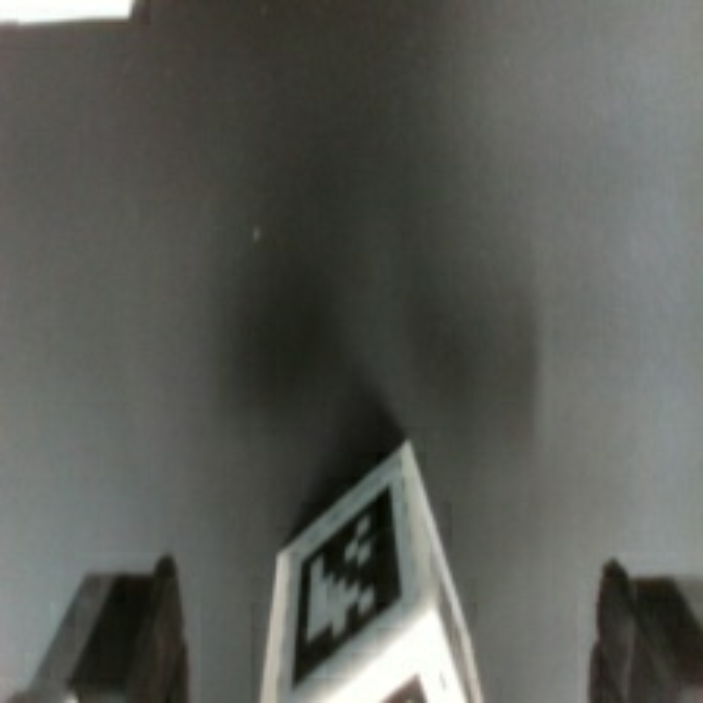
The camera is separated from the surface at (23, 440) by 0.10 meters.
The surface at (64, 255) lies at a distance from the surface at (17, 544) of about 0.04 meters.
Seen from the camera, the surface at (202, 321) lies at a depth of 0.10 meters.
The surface at (670, 541) is at a depth of 0.11 meters.
